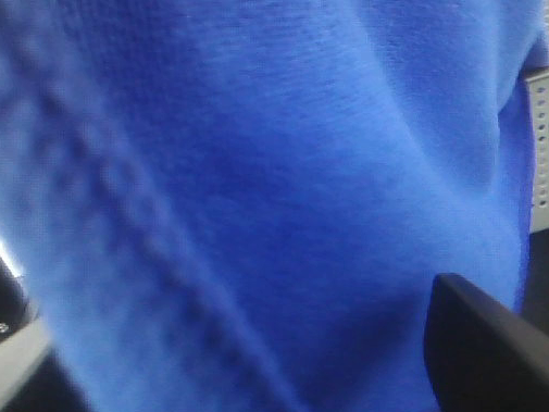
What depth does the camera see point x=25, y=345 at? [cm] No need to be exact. 9 cm.
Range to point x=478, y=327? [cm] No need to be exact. 10 cm, roughly.
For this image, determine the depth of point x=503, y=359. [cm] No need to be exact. 9 cm from the camera.
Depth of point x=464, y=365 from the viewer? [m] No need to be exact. The camera is 0.11 m from point x=464, y=365.
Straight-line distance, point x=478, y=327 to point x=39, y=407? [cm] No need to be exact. They're about 7 cm apart.
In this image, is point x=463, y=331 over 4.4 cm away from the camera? yes
